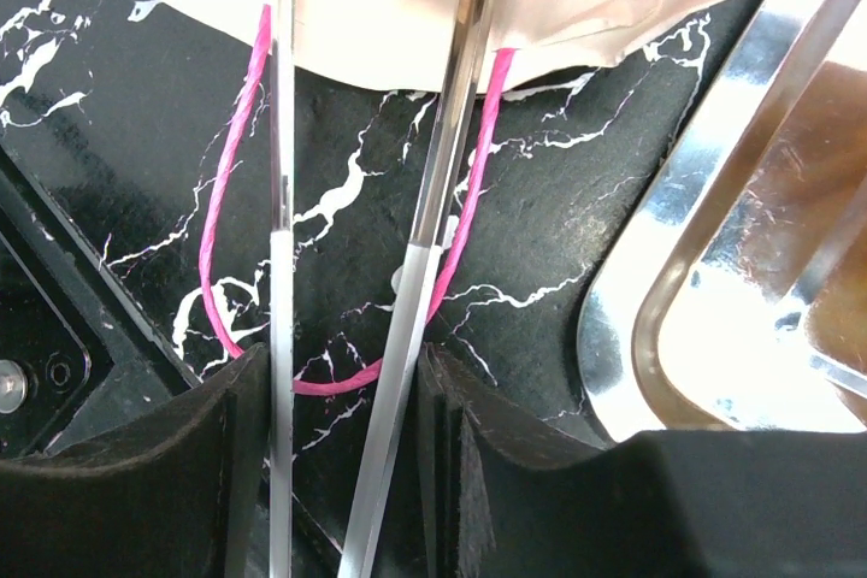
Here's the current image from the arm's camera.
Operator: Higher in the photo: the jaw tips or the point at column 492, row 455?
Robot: the jaw tips
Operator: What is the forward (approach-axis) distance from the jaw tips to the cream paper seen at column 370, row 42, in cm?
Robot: 6.5
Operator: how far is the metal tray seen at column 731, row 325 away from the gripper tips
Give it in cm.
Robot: 10.1
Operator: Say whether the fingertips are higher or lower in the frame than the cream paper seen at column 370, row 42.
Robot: lower
